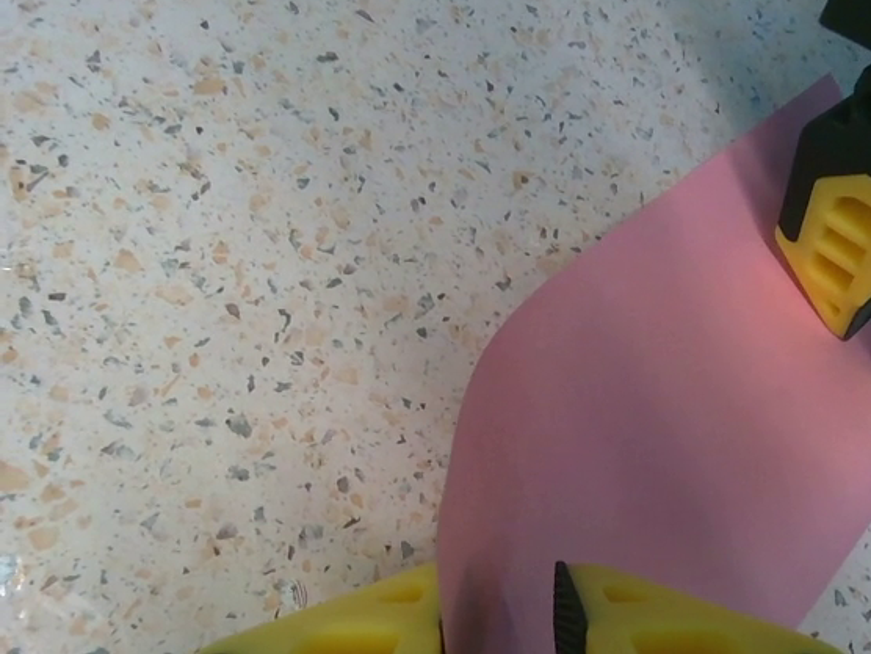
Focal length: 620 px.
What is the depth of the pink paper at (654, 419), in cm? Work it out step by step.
Actual size ≈ 9.5 cm
Edge pixels: (555, 279), (796, 621)
Apparent size = √((796 − 555)² + (621 − 279)²) = 418 px
Distance from the camera = focal length × actual size / apparent size = 620 × 9.5 / 418 = 14.1 cm
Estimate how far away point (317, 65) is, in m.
0.12
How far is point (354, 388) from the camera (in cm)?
11.4
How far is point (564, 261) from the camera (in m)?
0.14
